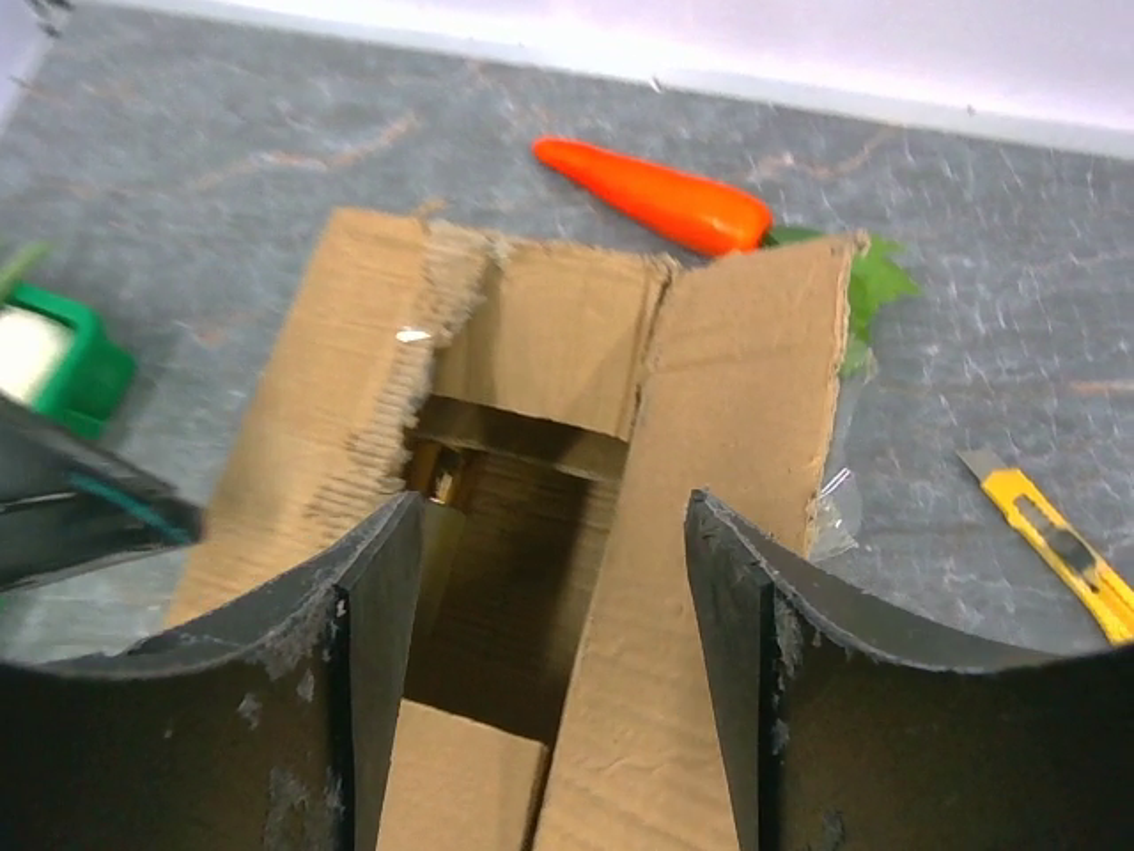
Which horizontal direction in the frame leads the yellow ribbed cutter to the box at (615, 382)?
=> left
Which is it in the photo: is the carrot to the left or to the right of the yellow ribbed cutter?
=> left
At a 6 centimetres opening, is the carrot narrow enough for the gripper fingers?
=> yes
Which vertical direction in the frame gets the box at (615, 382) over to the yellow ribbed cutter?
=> down
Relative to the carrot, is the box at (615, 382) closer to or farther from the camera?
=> closer
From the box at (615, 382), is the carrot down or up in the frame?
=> up
